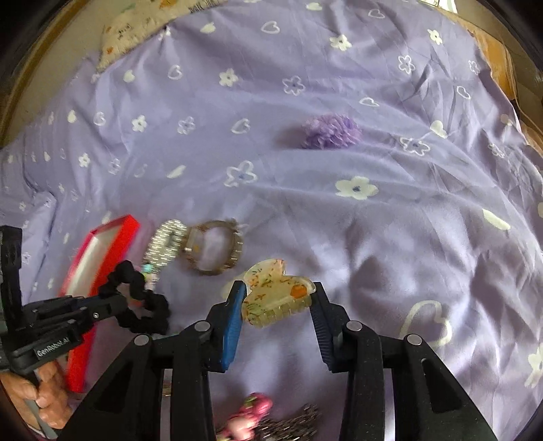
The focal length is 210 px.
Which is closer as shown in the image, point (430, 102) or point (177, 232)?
point (177, 232)

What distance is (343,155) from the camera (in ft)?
0.753

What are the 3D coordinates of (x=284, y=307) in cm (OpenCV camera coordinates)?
(0.4, 3.9, 10.5)

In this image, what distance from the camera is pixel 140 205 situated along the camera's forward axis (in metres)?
0.311

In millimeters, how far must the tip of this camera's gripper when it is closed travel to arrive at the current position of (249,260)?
57

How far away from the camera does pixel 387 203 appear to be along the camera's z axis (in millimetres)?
159

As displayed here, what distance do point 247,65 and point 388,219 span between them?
0.397 meters

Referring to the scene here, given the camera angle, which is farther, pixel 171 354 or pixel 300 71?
pixel 300 71

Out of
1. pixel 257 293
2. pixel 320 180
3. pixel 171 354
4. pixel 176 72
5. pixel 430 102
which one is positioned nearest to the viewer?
pixel 171 354

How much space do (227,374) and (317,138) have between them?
267 millimetres

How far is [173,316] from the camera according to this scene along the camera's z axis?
0.166m

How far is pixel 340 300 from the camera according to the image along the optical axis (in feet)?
0.455

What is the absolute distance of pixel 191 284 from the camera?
0.599 feet

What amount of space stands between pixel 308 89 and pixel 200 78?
241 millimetres

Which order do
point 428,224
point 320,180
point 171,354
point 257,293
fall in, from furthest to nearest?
point 320,180
point 428,224
point 257,293
point 171,354

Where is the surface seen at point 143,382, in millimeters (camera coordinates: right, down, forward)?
(-42, 47, 43)

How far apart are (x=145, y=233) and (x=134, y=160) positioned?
10.96 inches

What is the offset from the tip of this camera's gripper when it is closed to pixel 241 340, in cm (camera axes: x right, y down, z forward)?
(-2.6, 4.2, 0.8)

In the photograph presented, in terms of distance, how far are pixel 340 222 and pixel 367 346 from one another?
0.117 m

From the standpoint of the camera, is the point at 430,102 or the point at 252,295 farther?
the point at 430,102

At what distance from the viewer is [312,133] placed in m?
0.246

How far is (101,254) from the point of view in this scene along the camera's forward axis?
286 millimetres

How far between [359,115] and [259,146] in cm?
17.7

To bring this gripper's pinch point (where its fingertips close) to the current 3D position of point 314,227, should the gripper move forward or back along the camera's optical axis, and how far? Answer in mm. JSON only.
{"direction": "forward", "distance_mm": 44}

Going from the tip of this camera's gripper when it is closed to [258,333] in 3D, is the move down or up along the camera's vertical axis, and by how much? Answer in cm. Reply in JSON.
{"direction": "down", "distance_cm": 3.5}

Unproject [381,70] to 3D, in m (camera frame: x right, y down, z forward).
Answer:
(0.203, -0.314, 0.271)

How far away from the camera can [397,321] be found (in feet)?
0.356
